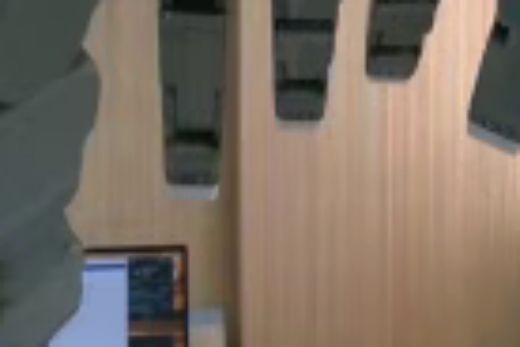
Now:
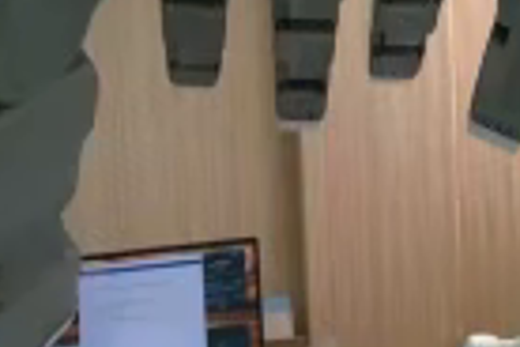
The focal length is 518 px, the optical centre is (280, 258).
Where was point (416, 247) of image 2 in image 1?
[350, 269]
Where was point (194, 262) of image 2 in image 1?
[118, 266]
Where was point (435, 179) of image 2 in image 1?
[370, 204]
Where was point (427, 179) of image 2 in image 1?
[363, 203]
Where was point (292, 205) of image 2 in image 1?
[228, 218]
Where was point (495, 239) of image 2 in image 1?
[425, 267]
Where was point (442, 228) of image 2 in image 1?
[376, 252]
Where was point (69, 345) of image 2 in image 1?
out of view
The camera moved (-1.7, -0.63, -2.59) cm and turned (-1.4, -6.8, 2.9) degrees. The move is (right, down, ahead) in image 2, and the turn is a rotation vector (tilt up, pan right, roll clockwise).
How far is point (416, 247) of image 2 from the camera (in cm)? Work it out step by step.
Match in image 1: (350, 269)
Lens distortion: small
Corrected for the turn = (350, 269) rotated by (1.4, 6.8, -2.9) degrees = (414, 251)
Disparity in y = 251 - 247 = 4 px, too small to triangulate
Depth ≈ 273.4 cm
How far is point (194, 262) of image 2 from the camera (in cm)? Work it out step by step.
Match in image 1: (118, 266)
Lens distortion: small
Corrected for the turn = (118, 266) rotated by (1.4, 6.8, -2.9) degrees = (184, 260)
Disparity in x = 184 - 194 = -10 px
Pixels from centre = 184 - 280 = -96 px
Depth = (focal length × move right - pixels from centre × move ahead) / disparity = (518 × (-1.7) - (-96) × (-2.59)) / (-10) = (-880.6 - 248.64) / (-10) = -1129.24 / (-10) = 112.9 cm
